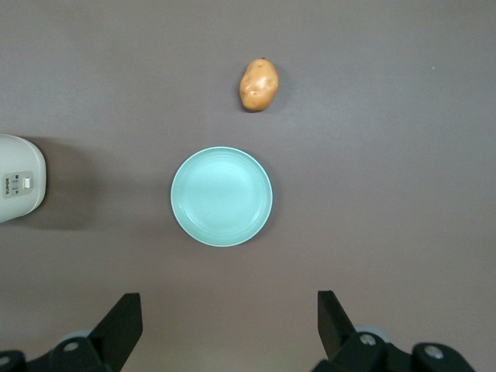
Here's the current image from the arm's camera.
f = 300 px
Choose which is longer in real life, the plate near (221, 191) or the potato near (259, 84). plate
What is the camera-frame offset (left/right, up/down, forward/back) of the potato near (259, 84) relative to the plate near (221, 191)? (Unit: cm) 7.4 to the right, 18.9 up, 7.2 back
